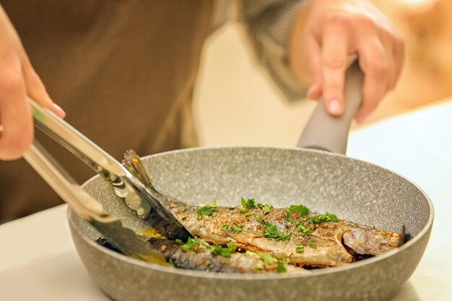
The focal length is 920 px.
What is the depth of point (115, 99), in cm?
114.7
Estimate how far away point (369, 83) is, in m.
0.973
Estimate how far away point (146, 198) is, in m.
0.764
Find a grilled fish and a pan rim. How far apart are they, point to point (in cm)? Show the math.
Grilled fish: at (277, 229), depth ≈ 77.1 cm
Pan rim: at (263, 276), depth ≈ 62.3 cm
Difference across the image ≈ 2.6 cm
Depth difference = 77.1 - 62.3 = 14.8 cm
Distance = √(difference across the image² + depth difference²) = √(2.6² + 14.8²) = 15.0 cm
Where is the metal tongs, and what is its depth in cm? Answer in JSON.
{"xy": [101, 167], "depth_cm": 73.9}
